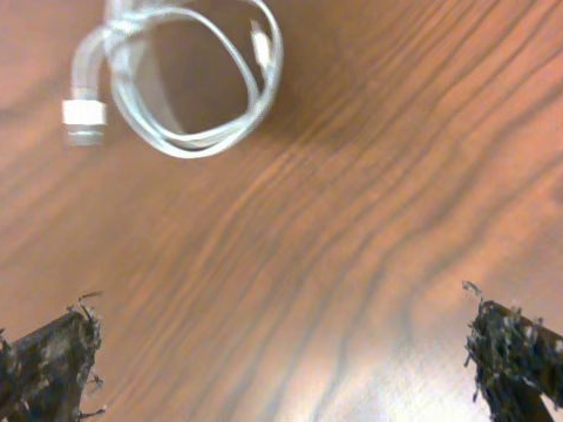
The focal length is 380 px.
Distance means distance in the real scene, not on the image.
Input: I'd like to know the distance between the point at x=138, y=26 and the point at x=258, y=366.
Output: about 8.5 inches
Input: If I drew a straight line from the point at x=520, y=279 to the point at x=214, y=149, how long would it be?
Output: about 7.2 inches
Input: From the point at x=533, y=87, how far is the point at x=524, y=366?
Output: about 7.3 inches
Input: Distance of the point at x=258, y=366 from camera < 3.6 inches?
Output: no
Input: What's the distance from my viewpoint to the point at x=138, y=26?
Output: about 9.0 inches
Input: Is the camera closer to the point at x=524, y=366 than to the point at x=555, y=179?
Output: yes
Input: Checking: how far is the point at x=520, y=279 from my camera right now?
Output: about 8.0 inches
